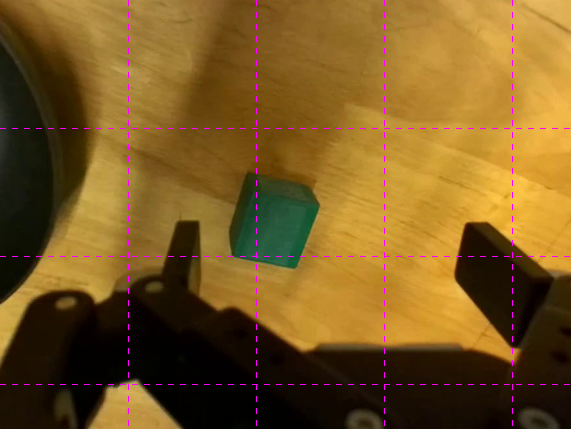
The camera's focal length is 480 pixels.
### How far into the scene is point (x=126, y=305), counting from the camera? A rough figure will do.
11 cm

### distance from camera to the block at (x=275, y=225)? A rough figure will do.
24 cm

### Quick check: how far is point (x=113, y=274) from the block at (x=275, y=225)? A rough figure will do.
10 cm

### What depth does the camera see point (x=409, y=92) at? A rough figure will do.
25 cm

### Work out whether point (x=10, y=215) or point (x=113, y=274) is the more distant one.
point (x=113, y=274)

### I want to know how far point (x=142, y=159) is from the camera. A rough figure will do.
25 cm

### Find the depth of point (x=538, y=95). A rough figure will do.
27 cm

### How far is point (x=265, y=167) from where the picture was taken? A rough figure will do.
26 cm

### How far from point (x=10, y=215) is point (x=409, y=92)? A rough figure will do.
21 cm

